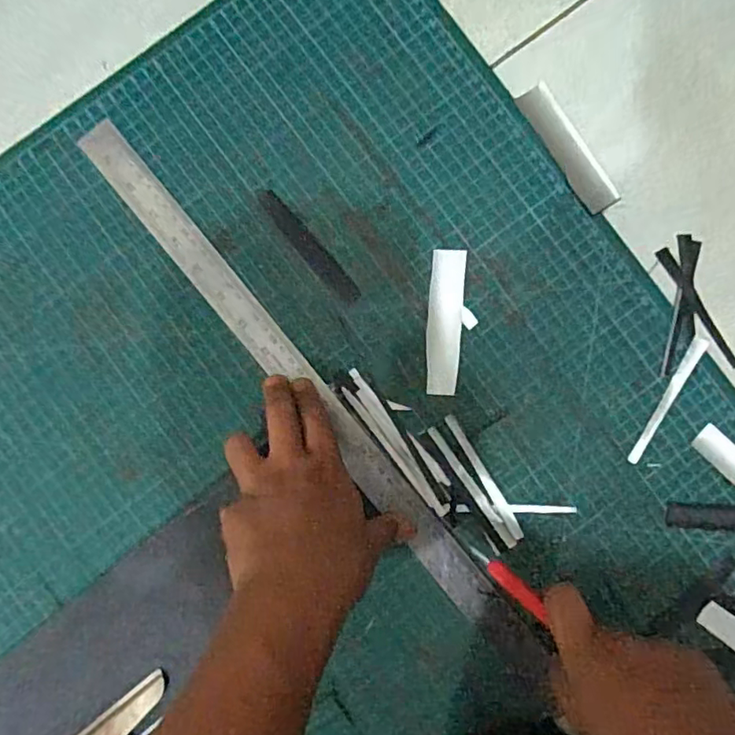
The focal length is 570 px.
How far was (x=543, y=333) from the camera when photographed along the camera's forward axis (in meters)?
0.407

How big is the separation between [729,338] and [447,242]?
21.2cm

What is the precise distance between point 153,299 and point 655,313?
0.356 metres

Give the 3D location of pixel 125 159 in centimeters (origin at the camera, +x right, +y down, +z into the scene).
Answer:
(-17.2, -14.8, 40.7)

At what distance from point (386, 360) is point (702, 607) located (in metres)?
0.281

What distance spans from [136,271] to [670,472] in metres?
0.404

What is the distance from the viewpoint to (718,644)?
15.72 inches

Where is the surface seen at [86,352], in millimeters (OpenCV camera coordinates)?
(-199, -11, 405)

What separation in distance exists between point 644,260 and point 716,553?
21.2 centimetres

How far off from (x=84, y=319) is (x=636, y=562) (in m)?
0.424

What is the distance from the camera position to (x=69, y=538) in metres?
0.406

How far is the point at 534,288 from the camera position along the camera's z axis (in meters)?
0.407

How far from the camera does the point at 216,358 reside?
40.5 centimetres

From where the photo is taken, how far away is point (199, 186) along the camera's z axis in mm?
408

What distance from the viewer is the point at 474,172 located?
408 mm

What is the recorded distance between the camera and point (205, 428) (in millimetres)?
405

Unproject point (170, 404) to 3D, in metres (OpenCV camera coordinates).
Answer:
(-0.140, 0.026, 0.405)

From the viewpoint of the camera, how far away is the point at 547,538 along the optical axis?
402mm
